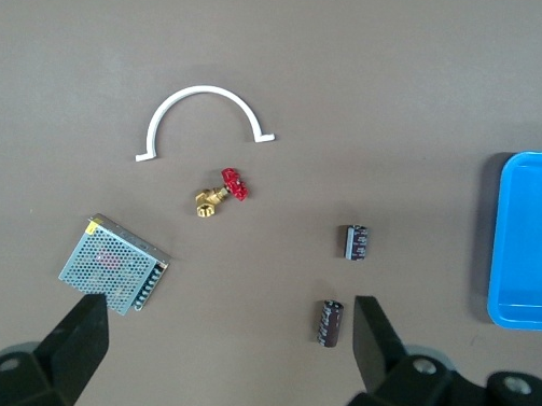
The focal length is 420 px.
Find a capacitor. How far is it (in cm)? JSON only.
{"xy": [331, 318], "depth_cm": 61.4}
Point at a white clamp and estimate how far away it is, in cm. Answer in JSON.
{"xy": [192, 91], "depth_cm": 59.4}
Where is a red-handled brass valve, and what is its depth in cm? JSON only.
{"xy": [208, 198], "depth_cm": 59.2}
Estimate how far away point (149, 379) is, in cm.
64.5
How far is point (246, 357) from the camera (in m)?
0.64
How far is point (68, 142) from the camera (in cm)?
61.2
